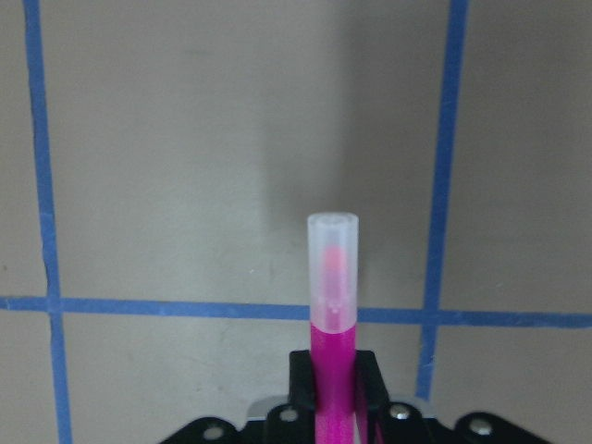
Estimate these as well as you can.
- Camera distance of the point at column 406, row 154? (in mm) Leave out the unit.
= 252
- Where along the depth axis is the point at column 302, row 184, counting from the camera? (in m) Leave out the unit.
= 0.259
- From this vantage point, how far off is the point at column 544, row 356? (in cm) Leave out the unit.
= 27.2
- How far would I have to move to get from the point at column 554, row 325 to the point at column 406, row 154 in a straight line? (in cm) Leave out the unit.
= 14.4
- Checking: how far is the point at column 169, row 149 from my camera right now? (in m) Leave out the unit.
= 0.258
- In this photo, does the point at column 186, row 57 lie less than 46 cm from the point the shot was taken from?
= Yes.
